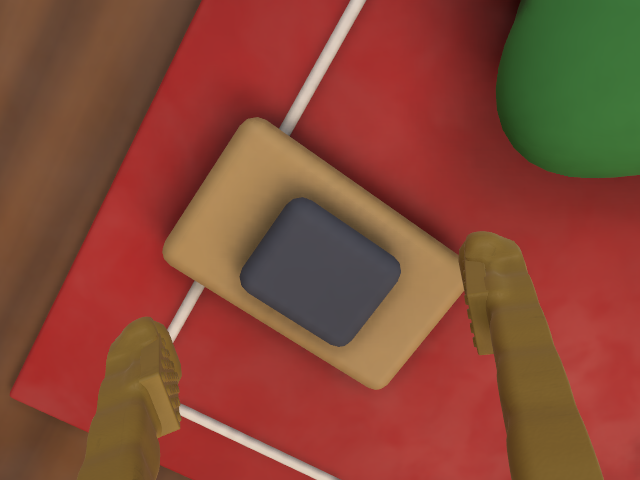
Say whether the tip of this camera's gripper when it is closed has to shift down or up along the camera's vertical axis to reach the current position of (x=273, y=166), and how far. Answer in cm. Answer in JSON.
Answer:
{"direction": "up", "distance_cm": 5.5}

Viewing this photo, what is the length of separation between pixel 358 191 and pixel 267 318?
0.073 m

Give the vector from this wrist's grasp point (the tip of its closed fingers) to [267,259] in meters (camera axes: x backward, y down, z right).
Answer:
(-0.044, -0.015, -0.021)

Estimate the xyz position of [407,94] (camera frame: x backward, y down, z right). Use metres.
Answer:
(-0.238, -0.068, 0.041)

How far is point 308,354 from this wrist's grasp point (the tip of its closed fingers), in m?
0.107

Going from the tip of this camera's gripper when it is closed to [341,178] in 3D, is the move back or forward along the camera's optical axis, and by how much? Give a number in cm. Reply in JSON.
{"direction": "forward", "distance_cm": 5.5}

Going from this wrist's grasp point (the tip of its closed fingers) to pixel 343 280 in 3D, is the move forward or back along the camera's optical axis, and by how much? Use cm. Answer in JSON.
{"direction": "forward", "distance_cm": 4.7}

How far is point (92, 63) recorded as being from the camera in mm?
236

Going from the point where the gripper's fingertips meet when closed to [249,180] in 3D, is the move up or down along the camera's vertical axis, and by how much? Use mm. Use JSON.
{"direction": "up", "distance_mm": 49}

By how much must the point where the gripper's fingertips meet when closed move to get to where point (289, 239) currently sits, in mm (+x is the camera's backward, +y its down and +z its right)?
(-42, -23, -12)

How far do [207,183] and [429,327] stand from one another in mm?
123

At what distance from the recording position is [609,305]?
27.0cm

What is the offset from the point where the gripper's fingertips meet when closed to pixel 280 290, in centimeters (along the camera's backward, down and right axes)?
(-4.8, -0.1, -1.6)

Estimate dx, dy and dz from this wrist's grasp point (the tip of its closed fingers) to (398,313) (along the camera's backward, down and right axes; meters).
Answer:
(-0.069, 0.012, 0.038)

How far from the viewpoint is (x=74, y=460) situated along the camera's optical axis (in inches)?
11.51

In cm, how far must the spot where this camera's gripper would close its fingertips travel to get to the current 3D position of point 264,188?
7.2

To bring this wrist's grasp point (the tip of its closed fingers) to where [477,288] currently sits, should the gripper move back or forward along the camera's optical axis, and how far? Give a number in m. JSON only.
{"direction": "back", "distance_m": 0.039}

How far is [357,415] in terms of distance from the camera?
11.15 inches

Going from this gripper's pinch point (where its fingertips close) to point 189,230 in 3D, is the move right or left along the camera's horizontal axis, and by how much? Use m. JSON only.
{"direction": "left", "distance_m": 0.057}

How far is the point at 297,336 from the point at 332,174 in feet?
0.258
